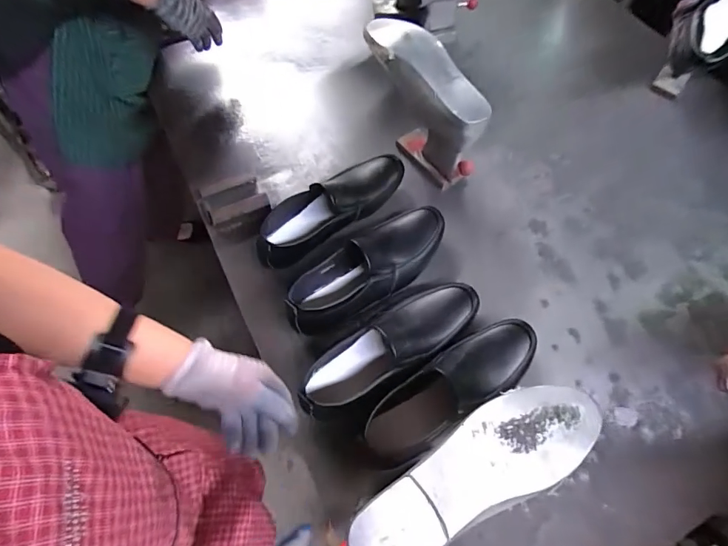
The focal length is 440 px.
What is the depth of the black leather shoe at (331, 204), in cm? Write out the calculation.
Edge pixels: (256, 252), (400, 160)
True span across the line of sight ≈ 29.2 cm
Apparent span = √((400 - 256)² + (252 - 160)²) = 171 px
Depth = focal length · true span / apparent span = 440 · 29.2 / 171 = 75.1 cm
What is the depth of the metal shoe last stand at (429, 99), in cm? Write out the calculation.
Edge pixels: (363, 34), (464, 161)
True span across the line of sight ≈ 29.7 cm
Apparent span = √((464 - 363)² + (161 - 34)²) = 162 px
Depth = focal length · true span / apparent span = 440 · 29.7 / 162 = 80.7 cm
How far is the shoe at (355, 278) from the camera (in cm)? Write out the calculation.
Edge pixels: (287, 315), (444, 224)
True span across the line of sight ≈ 28.7 cm
Apparent span = √((444 - 287)² + (315 - 224)²) = 181 px
Depth = focal length · true span / apparent span = 440 · 28.7 / 181 = 69.8 cm
